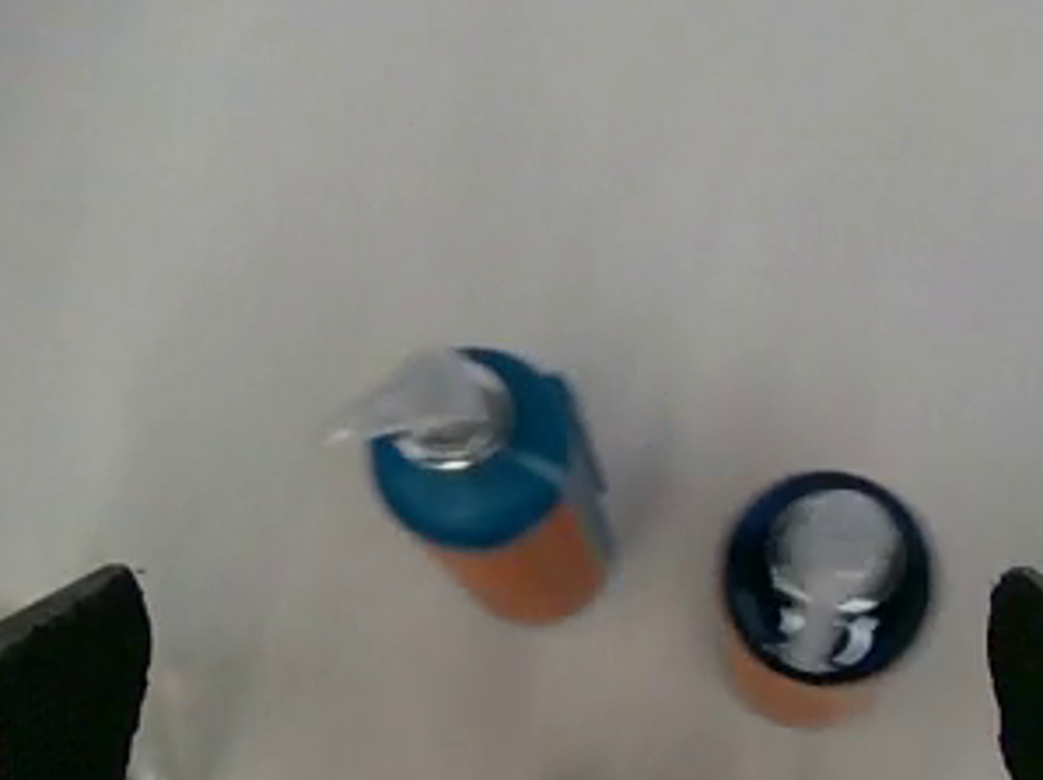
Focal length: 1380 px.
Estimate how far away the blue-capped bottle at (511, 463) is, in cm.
36.8
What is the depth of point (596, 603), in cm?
48.5
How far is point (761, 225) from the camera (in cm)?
52.4
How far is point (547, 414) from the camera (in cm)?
36.4
